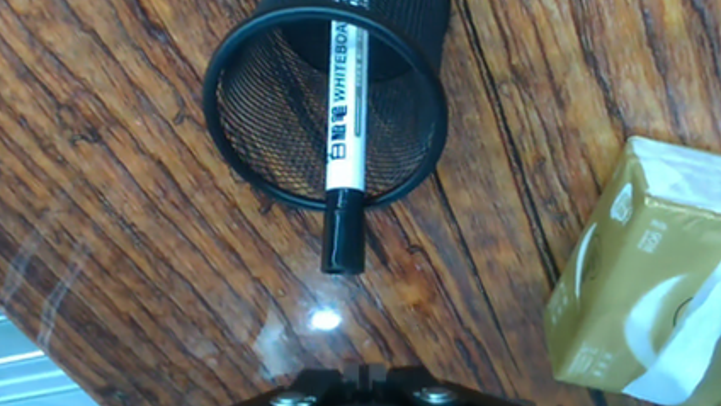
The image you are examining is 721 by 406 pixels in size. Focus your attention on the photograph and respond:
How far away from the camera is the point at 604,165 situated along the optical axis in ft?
1.274

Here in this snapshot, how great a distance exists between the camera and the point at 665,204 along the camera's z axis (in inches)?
13.18

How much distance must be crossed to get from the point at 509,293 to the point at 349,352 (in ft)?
0.394

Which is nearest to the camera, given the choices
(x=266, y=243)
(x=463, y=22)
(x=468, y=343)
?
(x=463, y=22)

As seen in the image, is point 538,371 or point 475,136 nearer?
point 475,136

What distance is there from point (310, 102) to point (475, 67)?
0.085 metres

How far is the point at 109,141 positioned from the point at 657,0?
287 millimetres

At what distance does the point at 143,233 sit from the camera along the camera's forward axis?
466mm

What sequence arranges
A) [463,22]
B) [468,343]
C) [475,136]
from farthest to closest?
[468,343] > [475,136] > [463,22]

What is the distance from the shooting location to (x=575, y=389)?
0.509 m

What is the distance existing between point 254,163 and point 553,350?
0.672ft

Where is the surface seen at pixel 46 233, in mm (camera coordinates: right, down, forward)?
(-191, 18, 477)

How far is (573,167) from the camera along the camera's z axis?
39.2 centimetres

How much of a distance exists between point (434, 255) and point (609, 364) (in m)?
0.112

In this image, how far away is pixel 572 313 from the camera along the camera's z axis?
15.89 inches

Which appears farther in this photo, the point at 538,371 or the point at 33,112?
the point at 538,371

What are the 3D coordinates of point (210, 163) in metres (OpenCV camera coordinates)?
(-0.083, -0.022, 0.424)

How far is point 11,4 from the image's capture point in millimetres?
373

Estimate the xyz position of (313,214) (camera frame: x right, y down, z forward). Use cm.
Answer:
(-2.7, 0.7, 44.2)

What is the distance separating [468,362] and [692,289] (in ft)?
0.598

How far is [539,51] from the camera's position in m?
0.351

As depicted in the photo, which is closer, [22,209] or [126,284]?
[22,209]

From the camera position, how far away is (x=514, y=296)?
0.459 meters
